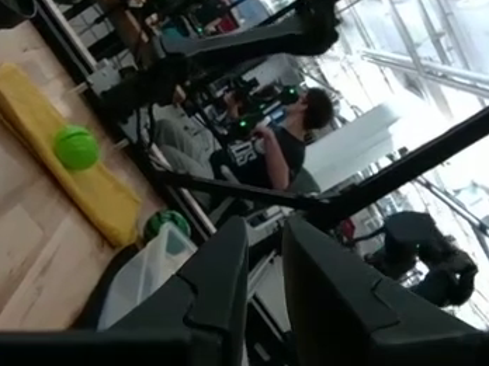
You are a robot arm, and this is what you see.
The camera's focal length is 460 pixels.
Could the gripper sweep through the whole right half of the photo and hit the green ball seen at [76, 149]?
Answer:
no
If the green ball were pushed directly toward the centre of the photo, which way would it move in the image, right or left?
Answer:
right
